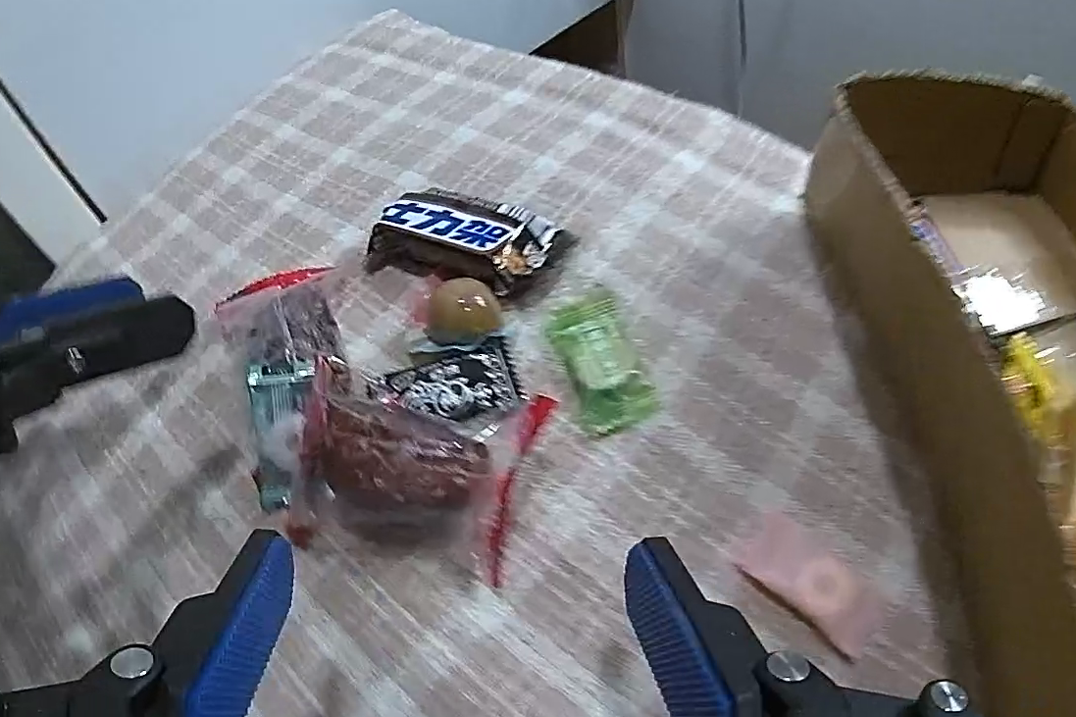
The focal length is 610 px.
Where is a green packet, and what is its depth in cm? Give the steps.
Pixel: (589, 337)
Edges: (570, 377), (634, 349)
Size in pixels = sqrt((634 - 570)^2 + (377 - 349)^2) = 70 px
Physical size ≈ 2.3 cm
Distance = focal length * physical size / size in pixels = 610 * 2.3 / 70 = 20.0 cm
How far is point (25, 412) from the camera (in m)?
0.114
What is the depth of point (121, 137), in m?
0.302
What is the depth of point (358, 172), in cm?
27.3
